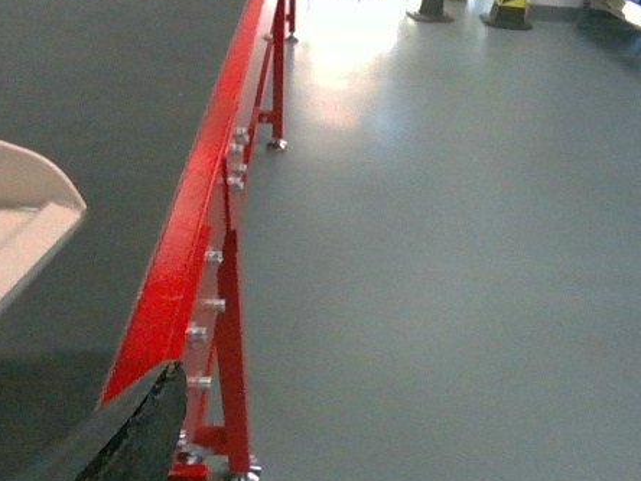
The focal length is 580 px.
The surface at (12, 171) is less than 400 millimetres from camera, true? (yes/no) yes
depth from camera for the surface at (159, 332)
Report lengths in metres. 0.394 metres
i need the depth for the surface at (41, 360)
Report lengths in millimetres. 374 millimetres
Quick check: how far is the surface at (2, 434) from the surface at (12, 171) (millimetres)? 145 millimetres
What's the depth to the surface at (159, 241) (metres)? 0.479 metres
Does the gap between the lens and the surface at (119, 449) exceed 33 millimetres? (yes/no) yes
